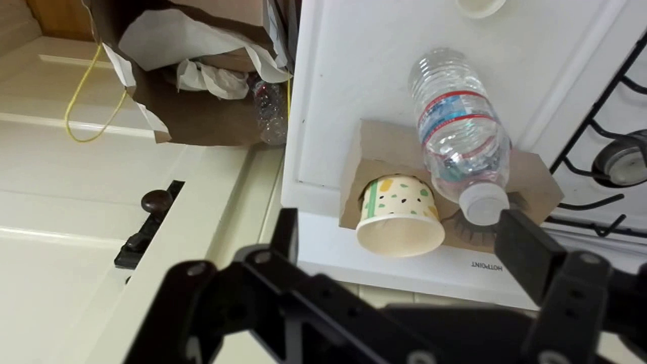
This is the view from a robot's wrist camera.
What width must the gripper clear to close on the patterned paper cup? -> Roughly 7.2 cm.
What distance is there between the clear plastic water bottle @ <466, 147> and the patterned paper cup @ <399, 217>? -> Roughly 11.2 cm.
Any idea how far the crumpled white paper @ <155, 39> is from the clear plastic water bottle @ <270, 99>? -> Roughly 19.6 cm.
